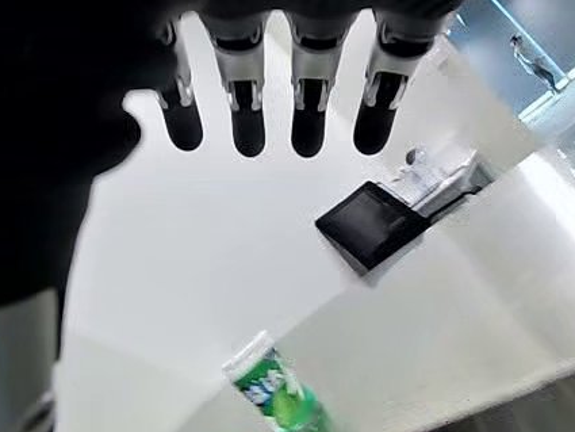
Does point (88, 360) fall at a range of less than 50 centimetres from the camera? no
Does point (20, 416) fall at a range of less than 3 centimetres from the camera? no
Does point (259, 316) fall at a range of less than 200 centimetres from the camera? yes
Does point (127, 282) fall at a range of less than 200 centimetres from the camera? yes
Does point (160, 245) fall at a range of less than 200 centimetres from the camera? yes
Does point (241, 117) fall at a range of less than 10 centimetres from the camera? no
